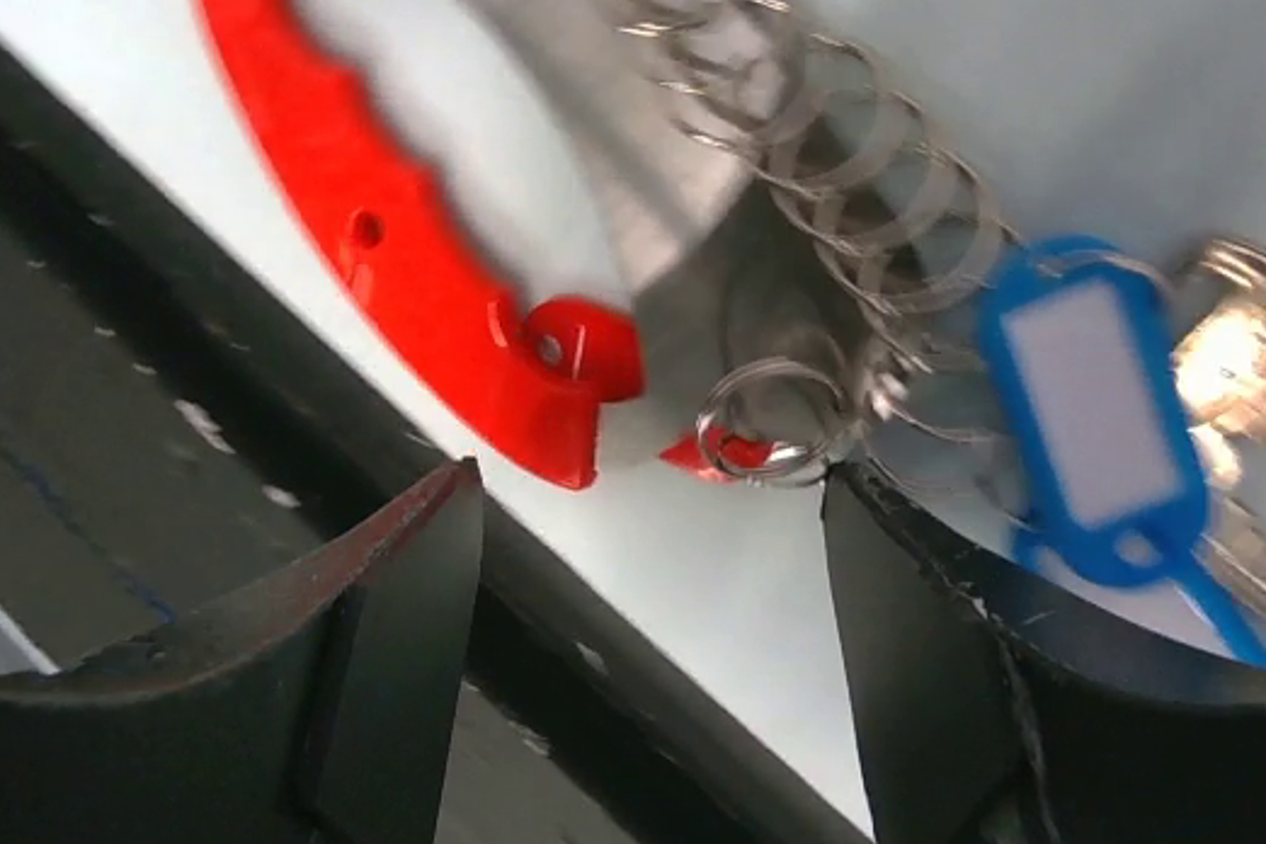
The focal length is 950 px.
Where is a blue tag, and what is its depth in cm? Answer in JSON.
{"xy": [1073, 333], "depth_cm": 12.4}
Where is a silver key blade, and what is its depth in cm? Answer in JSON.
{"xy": [1245, 563], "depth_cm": 12.7}
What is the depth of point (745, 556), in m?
0.163
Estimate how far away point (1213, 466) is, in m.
0.125
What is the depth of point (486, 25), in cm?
15.2
